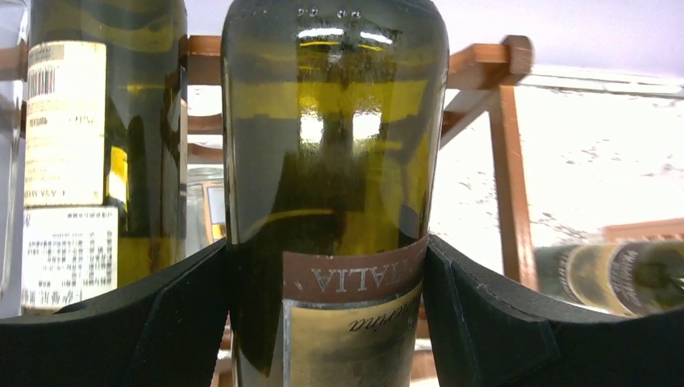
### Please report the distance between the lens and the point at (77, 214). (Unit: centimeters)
16.0 cm

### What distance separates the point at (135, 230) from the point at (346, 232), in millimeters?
128 mm

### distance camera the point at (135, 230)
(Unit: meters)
0.173 m

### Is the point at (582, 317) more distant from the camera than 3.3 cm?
Yes

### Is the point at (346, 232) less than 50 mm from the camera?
No

